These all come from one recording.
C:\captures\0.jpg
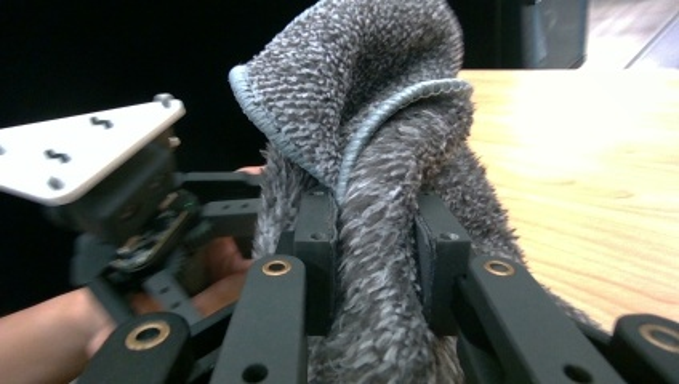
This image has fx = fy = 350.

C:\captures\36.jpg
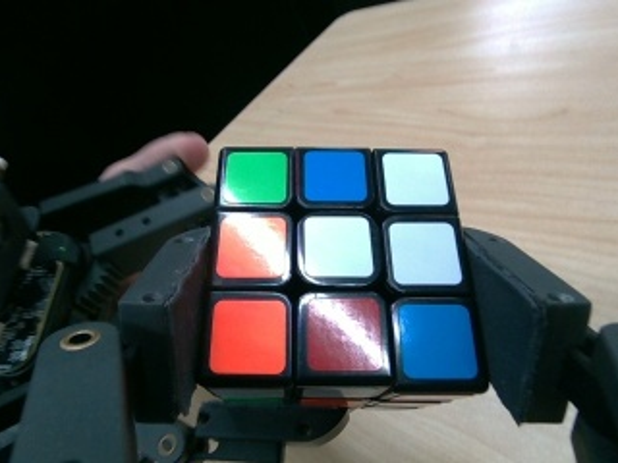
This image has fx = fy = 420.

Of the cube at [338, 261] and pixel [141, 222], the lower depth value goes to the cube at [338, 261].
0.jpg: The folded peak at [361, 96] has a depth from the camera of 109 mm.
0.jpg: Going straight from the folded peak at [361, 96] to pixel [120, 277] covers 137 mm.
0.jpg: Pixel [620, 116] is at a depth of 367 mm.
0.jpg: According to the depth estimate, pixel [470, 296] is 69 mm from the camera.
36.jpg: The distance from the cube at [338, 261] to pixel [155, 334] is 40 mm.
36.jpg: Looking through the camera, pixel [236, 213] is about 98 mm away.
